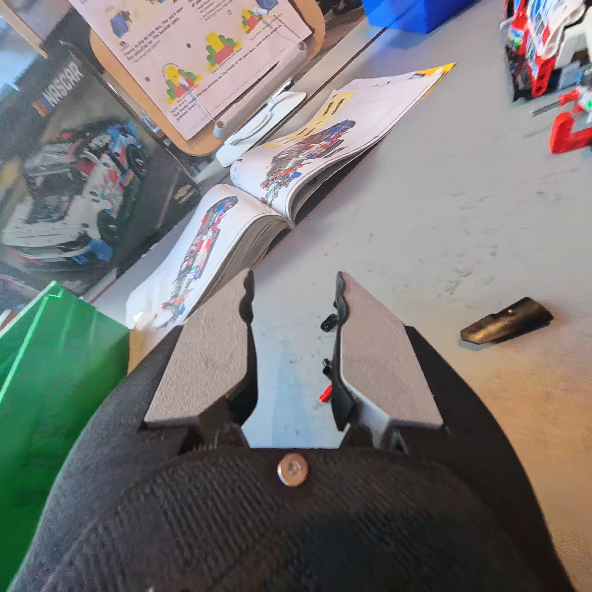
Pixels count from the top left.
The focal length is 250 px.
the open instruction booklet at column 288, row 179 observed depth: 0.274 metres
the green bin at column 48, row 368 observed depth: 0.213 metres
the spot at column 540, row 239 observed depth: 0.144 metres
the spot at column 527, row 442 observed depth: 0.105 metres
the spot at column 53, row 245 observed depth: 0.500 metres
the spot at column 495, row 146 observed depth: 0.195 metres
